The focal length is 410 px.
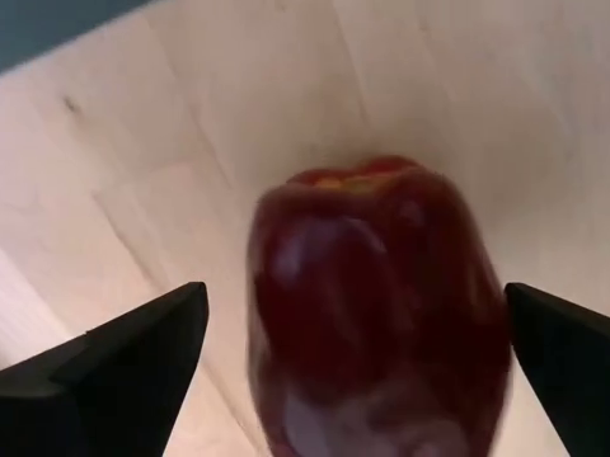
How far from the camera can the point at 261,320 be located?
3.77 inches

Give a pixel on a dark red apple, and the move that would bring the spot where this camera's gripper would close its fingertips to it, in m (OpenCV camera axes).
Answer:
(378, 311), offset (0.000, -0.003, -0.024)

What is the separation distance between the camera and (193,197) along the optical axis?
13.2 centimetres

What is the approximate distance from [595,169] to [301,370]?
0.094 metres

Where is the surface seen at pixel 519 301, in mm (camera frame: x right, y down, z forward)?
(55, 19, 102)

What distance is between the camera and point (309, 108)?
0.114 meters

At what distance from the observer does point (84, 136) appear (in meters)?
0.130

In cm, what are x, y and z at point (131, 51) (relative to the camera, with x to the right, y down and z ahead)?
(-4.8, -4.9, 11.6)

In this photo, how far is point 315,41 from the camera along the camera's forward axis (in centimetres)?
10.6

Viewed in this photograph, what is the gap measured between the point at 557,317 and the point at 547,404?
0.023m

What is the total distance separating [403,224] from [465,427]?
0.168 ft

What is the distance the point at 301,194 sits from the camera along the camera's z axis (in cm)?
9.2

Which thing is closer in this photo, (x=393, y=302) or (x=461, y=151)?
(x=393, y=302)

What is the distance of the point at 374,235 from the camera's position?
84 millimetres

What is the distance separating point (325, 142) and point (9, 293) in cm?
14.1

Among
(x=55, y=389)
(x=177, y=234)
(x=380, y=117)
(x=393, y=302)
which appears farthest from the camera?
(x=177, y=234)

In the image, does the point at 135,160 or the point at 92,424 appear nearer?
the point at 92,424

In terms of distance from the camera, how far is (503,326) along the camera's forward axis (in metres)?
0.099
